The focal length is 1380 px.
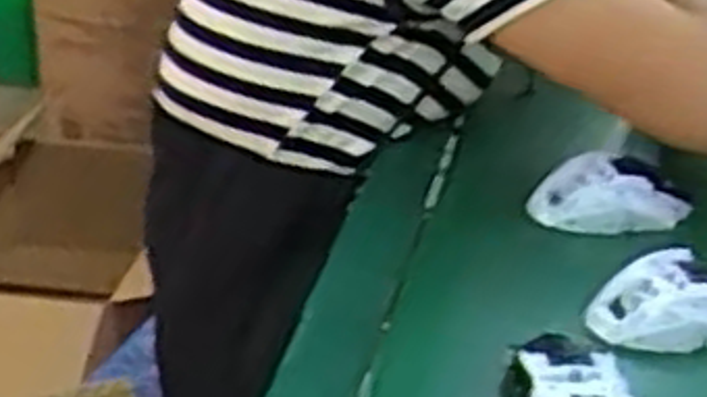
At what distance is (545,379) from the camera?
2.401ft

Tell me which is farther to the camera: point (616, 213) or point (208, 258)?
point (208, 258)

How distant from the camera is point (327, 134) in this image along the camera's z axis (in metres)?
1.03

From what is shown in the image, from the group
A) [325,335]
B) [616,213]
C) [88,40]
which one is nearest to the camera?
[325,335]

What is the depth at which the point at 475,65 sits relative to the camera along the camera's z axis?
1009mm

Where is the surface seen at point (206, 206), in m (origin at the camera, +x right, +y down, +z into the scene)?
(-0.115, 0.007, 1.094)

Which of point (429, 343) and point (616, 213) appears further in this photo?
point (616, 213)

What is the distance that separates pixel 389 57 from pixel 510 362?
31.4 centimetres

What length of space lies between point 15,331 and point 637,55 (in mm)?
1202

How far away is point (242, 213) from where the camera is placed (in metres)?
1.08

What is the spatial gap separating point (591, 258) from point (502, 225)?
85 millimetres

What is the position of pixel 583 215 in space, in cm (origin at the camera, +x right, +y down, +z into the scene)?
(15.5, 1.1, 92.9)

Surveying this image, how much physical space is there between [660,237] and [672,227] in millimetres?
25

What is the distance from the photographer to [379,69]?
101.0cm

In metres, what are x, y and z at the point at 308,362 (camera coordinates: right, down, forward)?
(-0.025, 0.093, 0.787)

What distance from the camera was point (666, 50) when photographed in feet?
3.09

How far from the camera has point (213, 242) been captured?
110.2 centimetres

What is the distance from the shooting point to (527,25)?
94.7cm

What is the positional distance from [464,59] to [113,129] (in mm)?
1316

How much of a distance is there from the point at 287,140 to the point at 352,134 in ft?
0.16

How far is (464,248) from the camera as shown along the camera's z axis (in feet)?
3.02

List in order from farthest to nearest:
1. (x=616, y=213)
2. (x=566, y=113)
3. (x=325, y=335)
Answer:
(x=566, y=113)
(x=616, y=213)
(x=325, y=335)

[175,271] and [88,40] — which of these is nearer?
[175,271]
